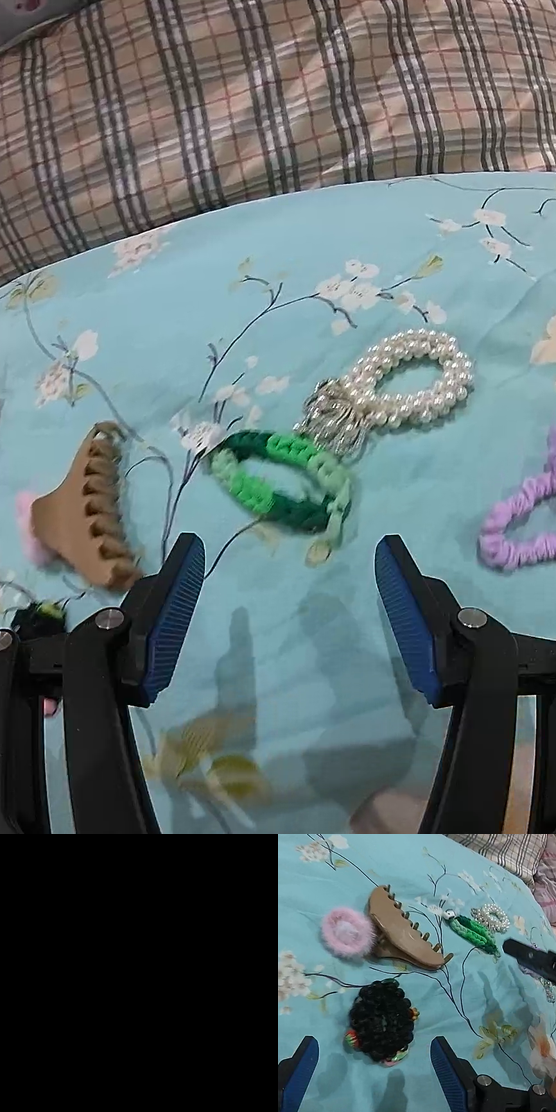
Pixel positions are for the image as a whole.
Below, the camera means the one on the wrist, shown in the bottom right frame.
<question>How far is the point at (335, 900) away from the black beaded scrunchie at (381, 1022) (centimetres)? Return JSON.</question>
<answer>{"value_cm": 13.9}</answer>
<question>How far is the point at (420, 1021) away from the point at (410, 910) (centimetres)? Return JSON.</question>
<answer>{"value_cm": 13.6}</answer>
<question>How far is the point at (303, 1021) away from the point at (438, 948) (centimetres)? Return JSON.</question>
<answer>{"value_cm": 14.5}</answer>
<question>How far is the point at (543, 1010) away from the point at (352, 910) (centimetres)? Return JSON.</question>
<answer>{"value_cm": 30.7}</answer>
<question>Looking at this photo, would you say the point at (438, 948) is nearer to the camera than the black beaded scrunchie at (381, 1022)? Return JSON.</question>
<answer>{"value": false}</answer>
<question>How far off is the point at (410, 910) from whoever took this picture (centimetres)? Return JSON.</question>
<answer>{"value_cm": 24.3}</answer>
